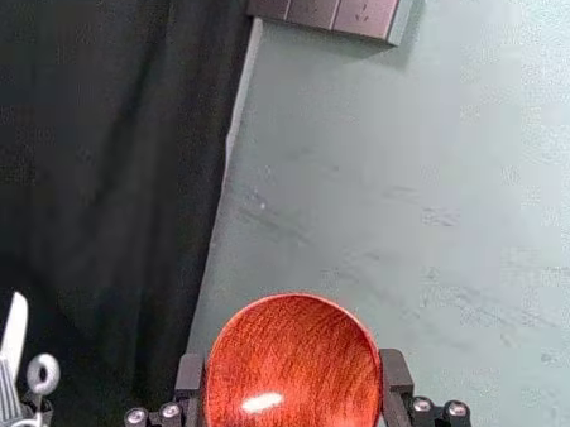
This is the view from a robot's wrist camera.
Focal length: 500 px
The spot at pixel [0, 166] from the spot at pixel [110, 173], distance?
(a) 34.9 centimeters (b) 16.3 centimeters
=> (b)
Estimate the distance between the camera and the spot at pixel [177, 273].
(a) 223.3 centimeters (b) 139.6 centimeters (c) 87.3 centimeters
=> (c)
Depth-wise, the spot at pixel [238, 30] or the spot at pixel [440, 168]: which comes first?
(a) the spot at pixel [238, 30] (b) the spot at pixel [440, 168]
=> (b)
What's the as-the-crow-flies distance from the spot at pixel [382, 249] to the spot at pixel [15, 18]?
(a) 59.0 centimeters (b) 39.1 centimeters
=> (a)
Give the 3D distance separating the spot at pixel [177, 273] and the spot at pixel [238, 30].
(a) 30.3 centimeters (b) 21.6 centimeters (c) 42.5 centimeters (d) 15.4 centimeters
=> (c)
